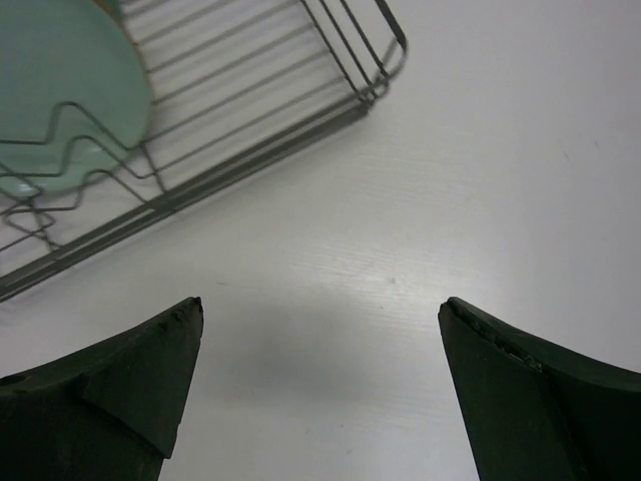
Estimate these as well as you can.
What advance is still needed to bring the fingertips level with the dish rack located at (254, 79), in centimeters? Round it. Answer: 28 centimeters
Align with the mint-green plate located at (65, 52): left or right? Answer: Left
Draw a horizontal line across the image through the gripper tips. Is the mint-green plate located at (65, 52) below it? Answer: No
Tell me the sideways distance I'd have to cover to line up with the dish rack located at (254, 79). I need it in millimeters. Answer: Left by 62 millimeters
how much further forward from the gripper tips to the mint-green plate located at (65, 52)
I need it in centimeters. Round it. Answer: 19 centimeters
